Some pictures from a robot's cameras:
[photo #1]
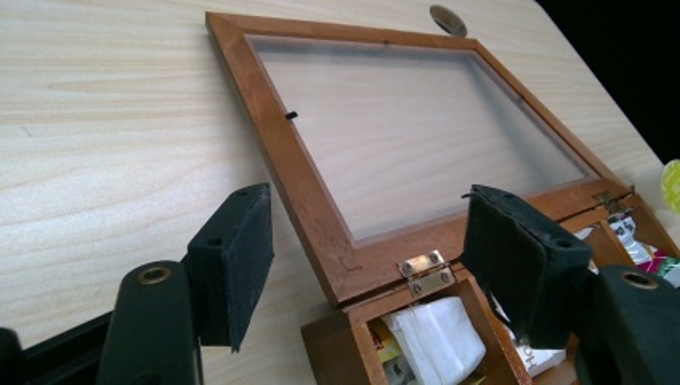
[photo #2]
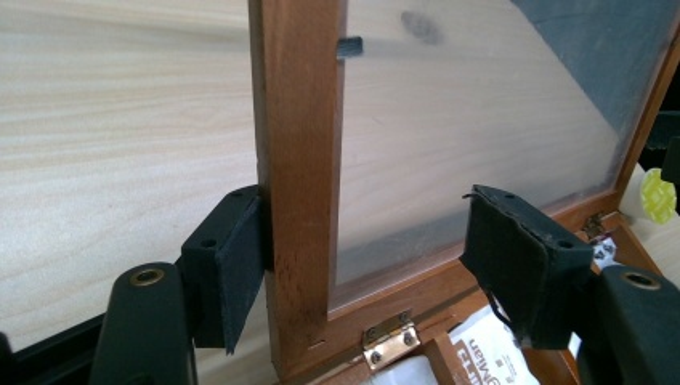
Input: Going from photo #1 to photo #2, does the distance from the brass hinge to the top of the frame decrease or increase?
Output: increase
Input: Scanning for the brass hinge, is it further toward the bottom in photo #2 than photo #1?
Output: yes
